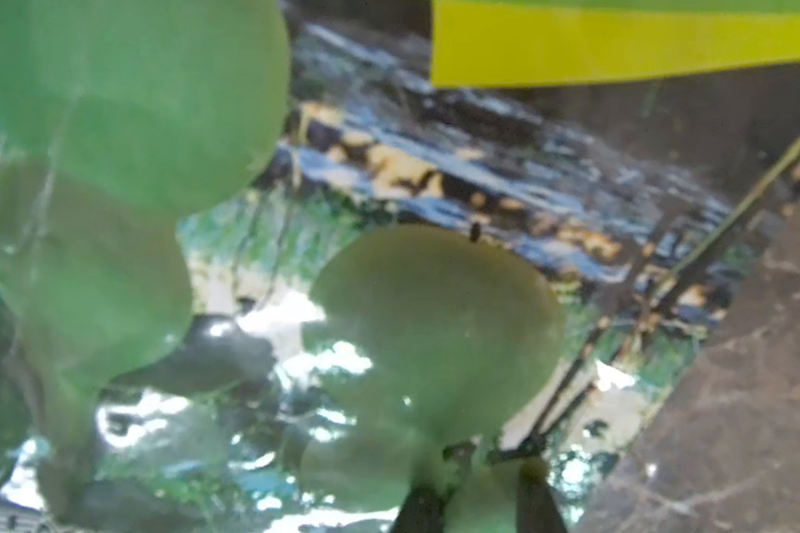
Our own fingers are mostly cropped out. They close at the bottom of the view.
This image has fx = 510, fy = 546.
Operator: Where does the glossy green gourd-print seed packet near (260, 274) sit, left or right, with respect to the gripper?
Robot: left
